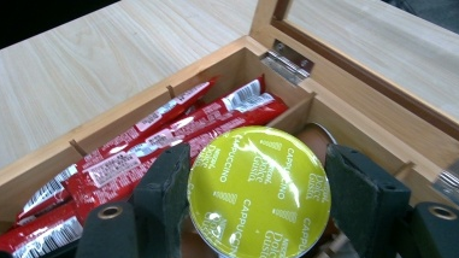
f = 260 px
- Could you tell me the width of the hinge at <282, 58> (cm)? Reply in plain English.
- The hinge at <282, 58> measures 1.9 cm across.
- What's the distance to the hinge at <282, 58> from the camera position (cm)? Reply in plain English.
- The range from the camera to the hinge at <282, 58> is 19.3 cm.
